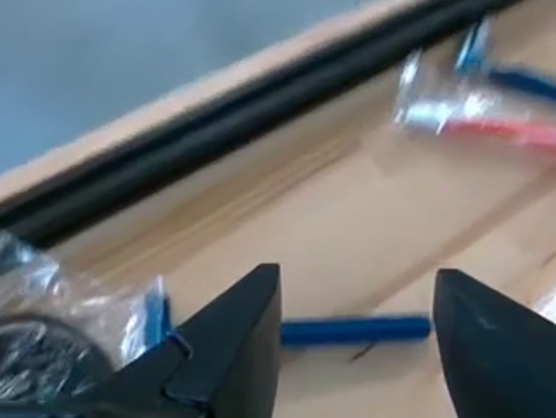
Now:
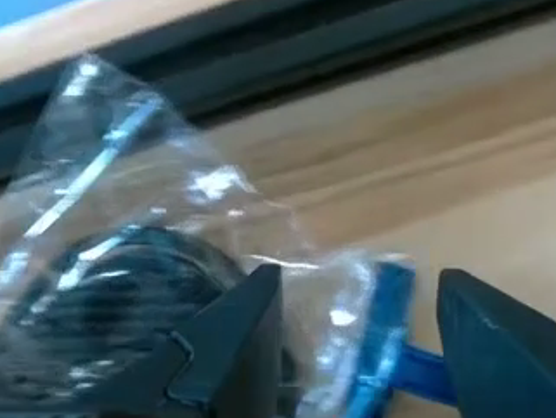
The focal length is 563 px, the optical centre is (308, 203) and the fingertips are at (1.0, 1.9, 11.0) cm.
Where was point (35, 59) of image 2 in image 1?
out of view
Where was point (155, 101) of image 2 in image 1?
[6, 237]
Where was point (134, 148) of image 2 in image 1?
out of view
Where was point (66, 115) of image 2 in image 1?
out of view
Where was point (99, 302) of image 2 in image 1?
out of view
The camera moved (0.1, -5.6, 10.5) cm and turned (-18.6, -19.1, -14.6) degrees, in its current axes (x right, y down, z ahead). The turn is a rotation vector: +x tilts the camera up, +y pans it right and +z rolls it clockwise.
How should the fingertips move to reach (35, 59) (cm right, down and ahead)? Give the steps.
In image 1: out of view, so can't triangulate
Depth by eye ≈ 13.3 cm
Right of the camera = (x - centre x) × depth / focal length = (35 - 308) × 13.3 / 563 = -6.4 cm
Down from the camera = (y - centre y) × depth / focal length = (59 - 203) × 13.3 / 563 = -3.4 cm
From the fingertips = (right, down, depth) - fingertips = (-6.4, -3.4, 13.3) - (1.0, 1.9, 11.0) = (-7.4, -5.3, 2.3) cm
Would closing now pinch that exact spot? no
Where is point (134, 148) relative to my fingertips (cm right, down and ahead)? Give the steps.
In image 1: out of view, so can't triangulate
Depth by eye ≈ 13.0 cm
Right of the camera = (x - centre x) × depth / focal length = (134 - 308) × 13.0 / 563 = -4.0 cm
Down from the camera = (y - centre y) × depth / focal length = (148 - 203) × 13.0 / 563 = -1.3 cm
From the fingertips = (right, down, depth) - fingertips = (-4.0, -1.3, 13.0) - (1.0, 1.9, 11.0) = (-5.0, -3.2, 2.0) cm
Would closing now pinch that exact spot? no
